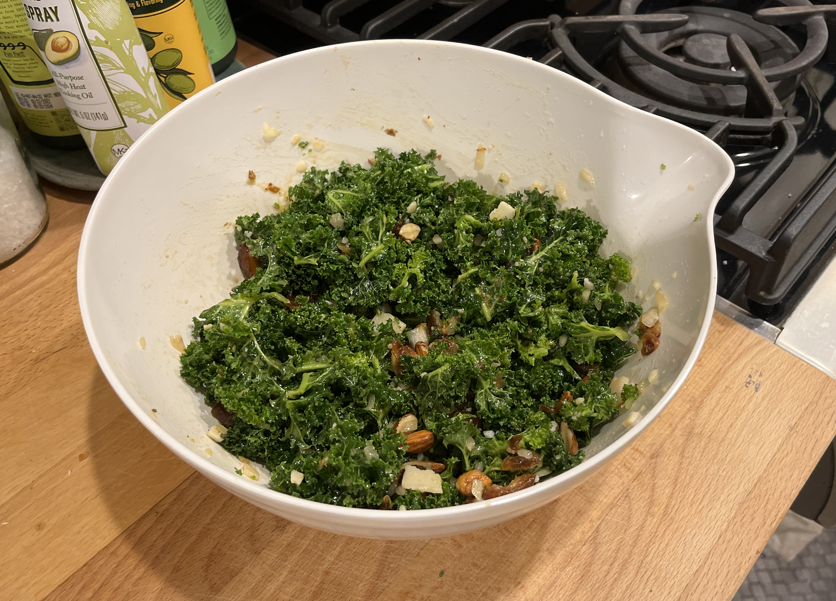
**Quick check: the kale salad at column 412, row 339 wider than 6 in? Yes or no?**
yes

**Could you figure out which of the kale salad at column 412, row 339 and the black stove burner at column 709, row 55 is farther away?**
the black stove burner

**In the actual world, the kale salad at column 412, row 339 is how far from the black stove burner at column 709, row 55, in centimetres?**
25.9 cm

